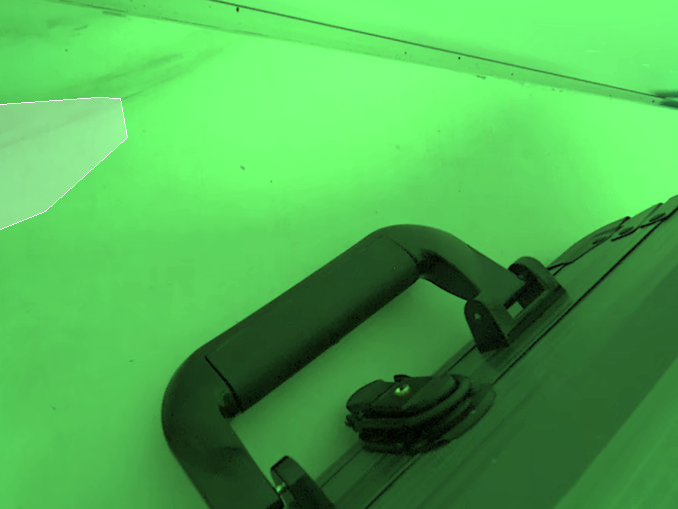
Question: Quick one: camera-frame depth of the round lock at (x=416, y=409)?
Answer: Maybe 6 inches.

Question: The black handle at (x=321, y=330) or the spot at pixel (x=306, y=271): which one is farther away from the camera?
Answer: The spot at pixel (x=306, y=271) is the more distant one.

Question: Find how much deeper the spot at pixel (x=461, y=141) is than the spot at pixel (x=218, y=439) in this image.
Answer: by 5 inches

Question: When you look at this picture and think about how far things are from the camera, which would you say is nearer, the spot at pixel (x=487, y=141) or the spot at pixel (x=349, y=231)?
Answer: The spot at pixel (x=349, y=231) sits closer.

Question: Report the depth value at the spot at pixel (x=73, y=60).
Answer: It's about 7 inches away.

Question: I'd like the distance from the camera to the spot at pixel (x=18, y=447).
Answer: Depth: 6 inches.

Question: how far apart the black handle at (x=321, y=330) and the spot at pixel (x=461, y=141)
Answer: ~5 inches

